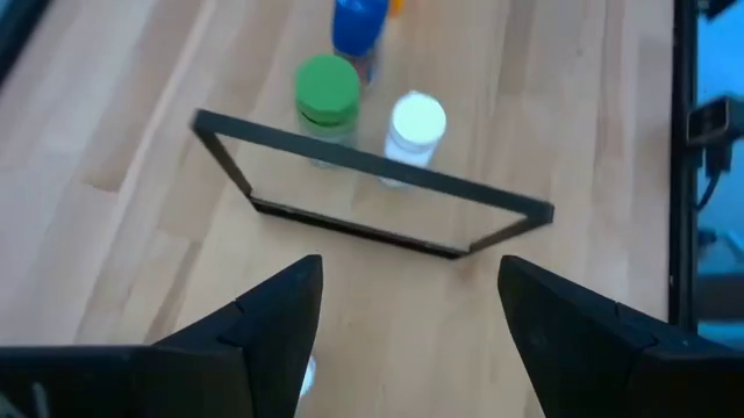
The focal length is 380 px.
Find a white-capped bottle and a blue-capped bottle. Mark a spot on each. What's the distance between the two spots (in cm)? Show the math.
White-capped bottle: at (416, 129), depth ~ 26.7 cm
Blue-capped bottle: at (347, 35), depth ~ 28.6 cm
Difference in the image plane ~ 9.2 cm
Depth difference = 28.6 - 26.7 = 1.9 cm
Total distance = sqrt(difference in the image plane**2 + depth difference**2) = sqrt(9.2**2 + 1.9**2) = 9.4 cm
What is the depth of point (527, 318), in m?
0.090
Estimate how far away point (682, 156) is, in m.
0.433
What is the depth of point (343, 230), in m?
0.365
